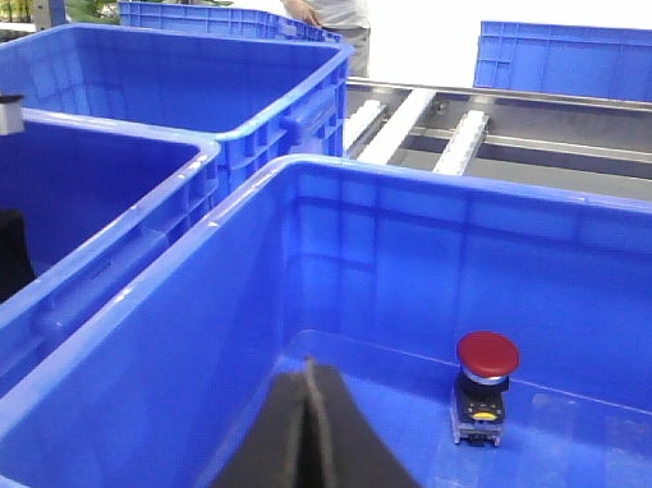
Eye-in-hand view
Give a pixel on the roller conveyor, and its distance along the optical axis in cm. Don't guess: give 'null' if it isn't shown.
(503,144), 91.2 cm
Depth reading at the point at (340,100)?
roughly 66.0 cm
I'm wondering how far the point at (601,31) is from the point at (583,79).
roughly 7.1 cm
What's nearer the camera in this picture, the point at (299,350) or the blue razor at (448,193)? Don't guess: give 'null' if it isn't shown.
null
